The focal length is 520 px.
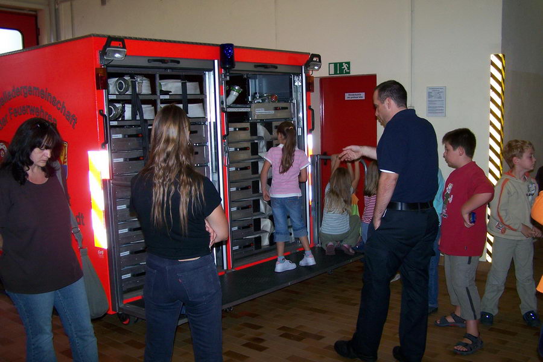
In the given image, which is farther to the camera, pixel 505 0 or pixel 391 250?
pixel 505 0

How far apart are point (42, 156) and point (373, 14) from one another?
216 inches

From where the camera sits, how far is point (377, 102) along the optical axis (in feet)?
12.7

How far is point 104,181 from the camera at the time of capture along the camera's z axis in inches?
177

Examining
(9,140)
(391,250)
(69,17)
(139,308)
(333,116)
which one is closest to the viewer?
(391,250)

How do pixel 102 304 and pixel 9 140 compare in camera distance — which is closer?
pixel 102 304

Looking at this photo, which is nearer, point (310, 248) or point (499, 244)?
point (499, 244)

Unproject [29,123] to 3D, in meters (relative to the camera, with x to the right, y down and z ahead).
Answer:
(-1.41, -0.34, 3.05)

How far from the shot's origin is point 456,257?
14.0 ft

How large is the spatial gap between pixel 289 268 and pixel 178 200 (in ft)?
10.6

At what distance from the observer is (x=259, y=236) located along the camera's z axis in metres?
6.27

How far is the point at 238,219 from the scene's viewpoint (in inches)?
235

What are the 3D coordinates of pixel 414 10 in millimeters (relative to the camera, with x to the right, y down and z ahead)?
(1885, -2252, 6902)

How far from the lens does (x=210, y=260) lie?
288 centimetres

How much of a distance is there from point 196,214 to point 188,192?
13 cm

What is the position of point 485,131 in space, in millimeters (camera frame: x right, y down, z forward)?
(2693, -625, 6559)

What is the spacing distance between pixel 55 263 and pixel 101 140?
165 cm

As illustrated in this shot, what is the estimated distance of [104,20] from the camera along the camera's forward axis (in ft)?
35.0

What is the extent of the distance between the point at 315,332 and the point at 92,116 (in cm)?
272

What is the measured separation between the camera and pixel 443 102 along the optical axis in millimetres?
6801

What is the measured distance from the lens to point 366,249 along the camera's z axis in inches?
152

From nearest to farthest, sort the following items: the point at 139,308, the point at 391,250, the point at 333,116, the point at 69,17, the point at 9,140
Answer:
the point at 391,250 → the point at 139,308 → the point at 9,140 → the point at 333,116 → the point at 69,17

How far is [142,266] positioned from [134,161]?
1.02 meters
